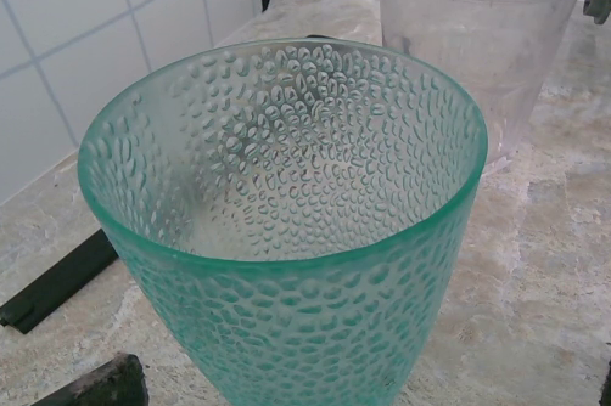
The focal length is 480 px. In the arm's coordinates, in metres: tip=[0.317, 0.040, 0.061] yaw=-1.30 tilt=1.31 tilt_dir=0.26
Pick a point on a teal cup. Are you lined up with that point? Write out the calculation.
Teal cup: at (285, 249)
Spot straight below the gripper: (375, 379)
Error right in the picture ≈ -0.028 m
Error up in the picture ≈ 0.061 m
Picture right, in the arm's axes = (cos(yaw), sin(yaw)) = (cos(-1.30), sin(-1.30)) = (0.267, -0.964)
Picture up, in the arm's axes = (-sin(yaw), cos(yaw)) = (0.964, 0.267)
Move = error right × picture right + error up × picture up = -0.028 × (0.267, -0.964) + 0.061 × (0.964, 0.267) = (0.051, 0.043) m
Goal = tip + move = (0.317, 0.040) + (0.051, 0.043) = (0.368, 0.083) m
Distance to move = √(0.051² + 0.043²) = 0.067 m
Lined up (within 0.02 m)? 0.067 ≥ 0.02, so no
